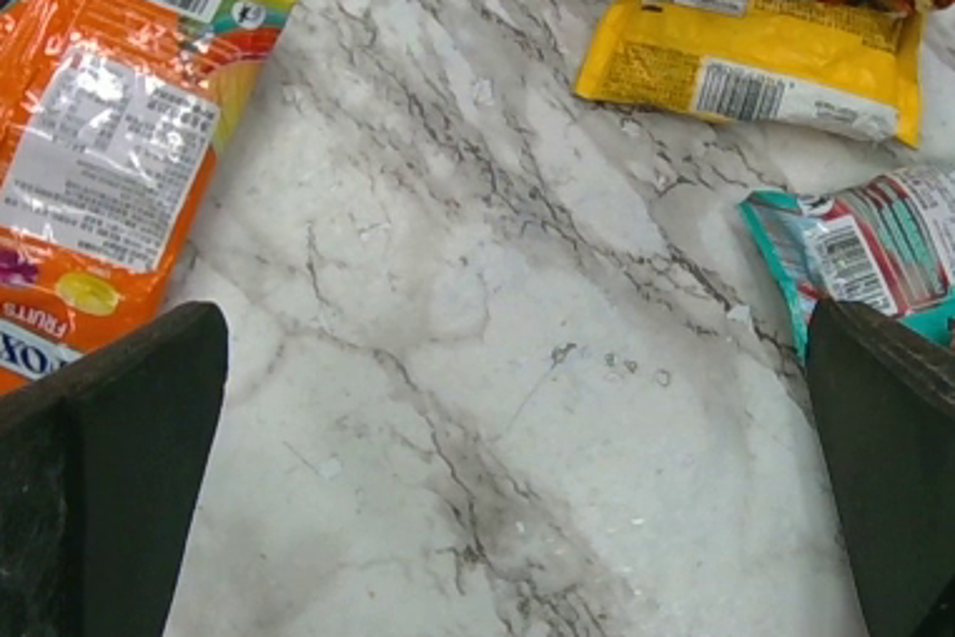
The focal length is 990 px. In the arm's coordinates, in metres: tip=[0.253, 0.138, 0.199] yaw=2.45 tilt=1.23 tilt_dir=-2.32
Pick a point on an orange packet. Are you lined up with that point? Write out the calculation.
Orange packet: at (6, 146)
Where the gripper would land, going straight down: (444, 445)
Error right in the image ≈ -0.134 m
Error up in the image ≈ 0.081 m
Image right, in the arm's axes = (cos(yaw), sin(yaw)) = (cos(2.45), sin(2.45)) = (-0.770, 0.638)
Image up, in the arm's axes = (-sin(yaw), cos(yaw)) = (-0.638, -0.770)
Move = error right · image right + error up · image up = -0.134 · (-0.770, 0.638) + 0.081 · (-0.638, -0.770) = (0.052, -0.148) m
Target = tip + move = (0.253, 0.138) + (0.052, -0.148) = (0.305, -0.010) m
Length of the move = √(0.052² + (-0.148)²) = 0.157 m
Lined up (within 0.02 m)? 0.157 ≥ 0.02, so no
